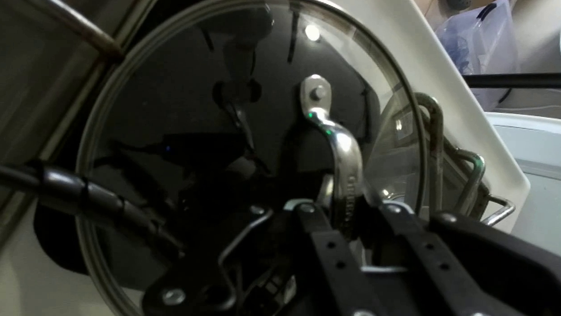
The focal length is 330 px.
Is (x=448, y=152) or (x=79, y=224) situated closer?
(x=79, y=224)

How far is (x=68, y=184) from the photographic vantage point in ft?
0.38

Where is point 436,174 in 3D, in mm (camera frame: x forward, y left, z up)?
(257, -122, -13)

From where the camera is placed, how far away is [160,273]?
0.561 ft

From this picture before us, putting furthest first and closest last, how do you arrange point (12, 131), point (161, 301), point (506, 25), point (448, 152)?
1. point (506, 25)
2. point (448, 152)
3. point (12, 131)
4. point (161, 301)

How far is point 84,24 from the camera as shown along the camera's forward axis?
4.65 inches

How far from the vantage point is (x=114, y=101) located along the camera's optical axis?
5.85 inches

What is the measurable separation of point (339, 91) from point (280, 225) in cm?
12.5

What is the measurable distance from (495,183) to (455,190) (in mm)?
93

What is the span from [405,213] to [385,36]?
0.17 meters

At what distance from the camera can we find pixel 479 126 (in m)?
0.33

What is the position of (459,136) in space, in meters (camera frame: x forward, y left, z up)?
(0.321, -0.174, 0.021)

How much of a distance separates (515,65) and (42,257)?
1.98m

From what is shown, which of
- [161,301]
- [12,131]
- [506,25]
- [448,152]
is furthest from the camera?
[506,25]

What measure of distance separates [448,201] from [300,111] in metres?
0.20

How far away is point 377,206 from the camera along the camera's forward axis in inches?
5.14

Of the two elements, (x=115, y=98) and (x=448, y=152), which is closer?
(x=115, y=98)

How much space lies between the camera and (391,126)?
229mm

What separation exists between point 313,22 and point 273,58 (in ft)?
0.11

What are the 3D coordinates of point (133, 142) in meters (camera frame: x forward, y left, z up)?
(0.156, 0.070, 0.007)

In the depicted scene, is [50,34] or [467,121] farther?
[467,121]

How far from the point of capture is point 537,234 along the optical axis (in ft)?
1.34

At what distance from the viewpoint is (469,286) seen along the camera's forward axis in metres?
0.08
